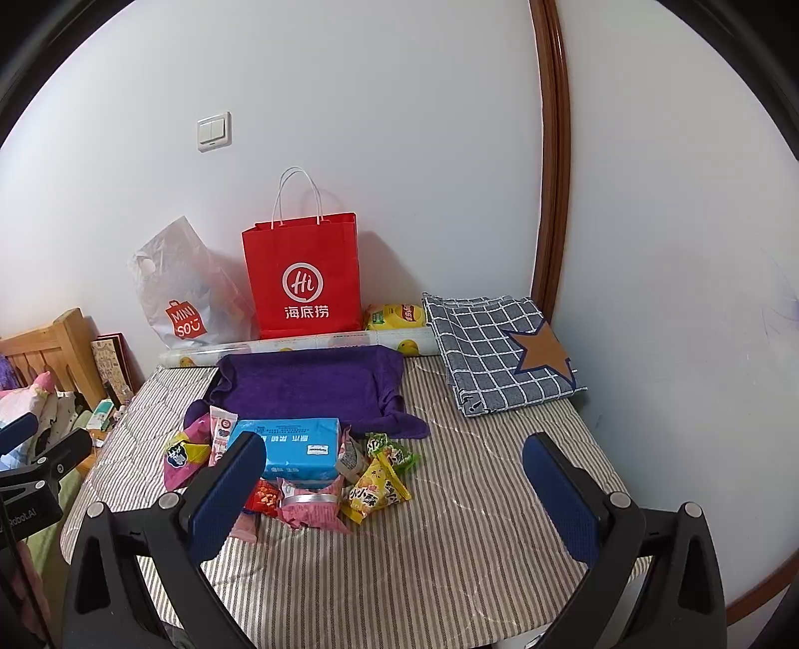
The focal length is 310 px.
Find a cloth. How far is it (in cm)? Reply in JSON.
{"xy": [503, 357], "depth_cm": 57.2}
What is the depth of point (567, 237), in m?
0.633
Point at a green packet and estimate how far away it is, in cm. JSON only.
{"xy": [400, 458], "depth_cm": 38.5}
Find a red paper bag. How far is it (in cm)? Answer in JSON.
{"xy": [303, 271], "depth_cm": 57.4}
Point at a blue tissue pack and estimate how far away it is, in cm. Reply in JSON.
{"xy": [300, 447], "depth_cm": 35.7}
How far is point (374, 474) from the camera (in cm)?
34.0
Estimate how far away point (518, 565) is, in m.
0.267
